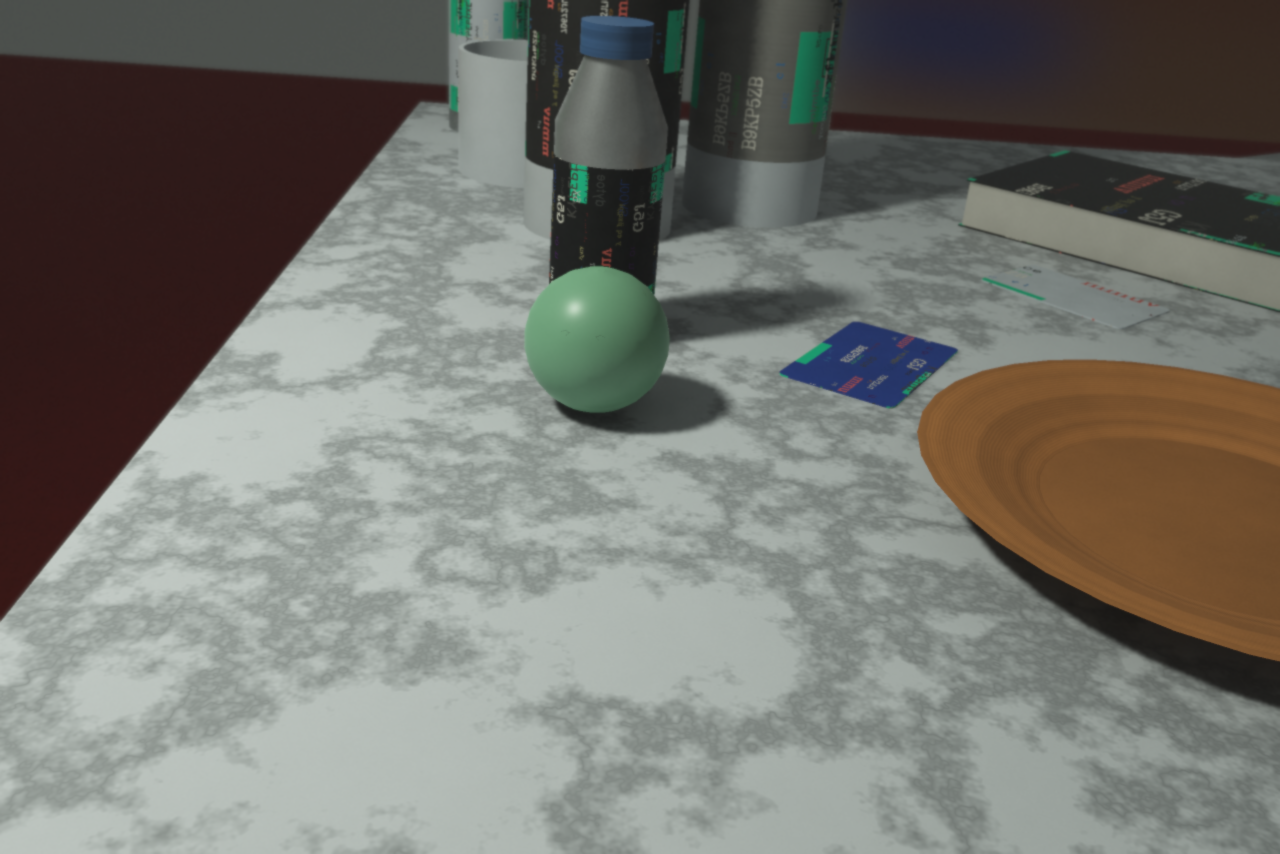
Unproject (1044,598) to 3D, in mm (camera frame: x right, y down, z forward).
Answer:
(127, 54, 360)

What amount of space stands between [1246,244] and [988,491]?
349 mm

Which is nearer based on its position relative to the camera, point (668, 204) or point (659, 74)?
point (659, 74)

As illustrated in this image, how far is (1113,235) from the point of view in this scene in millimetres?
681

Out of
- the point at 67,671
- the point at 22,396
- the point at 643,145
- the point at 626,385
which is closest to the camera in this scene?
the point at 67,671

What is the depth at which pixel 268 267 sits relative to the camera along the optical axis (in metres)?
2.751

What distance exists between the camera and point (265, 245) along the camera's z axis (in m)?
2.894

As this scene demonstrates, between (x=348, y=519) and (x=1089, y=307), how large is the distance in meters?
0.422

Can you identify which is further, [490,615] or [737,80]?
[737,80]

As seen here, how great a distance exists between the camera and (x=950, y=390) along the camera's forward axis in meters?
0.455

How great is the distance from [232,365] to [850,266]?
343 mm

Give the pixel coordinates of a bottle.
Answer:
(609,156)

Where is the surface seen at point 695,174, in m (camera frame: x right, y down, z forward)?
(0.035, -0.157, 0.716)

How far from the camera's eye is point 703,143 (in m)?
0.703

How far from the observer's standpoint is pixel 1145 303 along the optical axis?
0.626 meters

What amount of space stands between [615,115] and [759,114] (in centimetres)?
22.9

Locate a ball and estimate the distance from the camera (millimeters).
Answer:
(596,339), 422 millimeters

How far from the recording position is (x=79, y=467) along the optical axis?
1847 millimetres

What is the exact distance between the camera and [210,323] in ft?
7.931
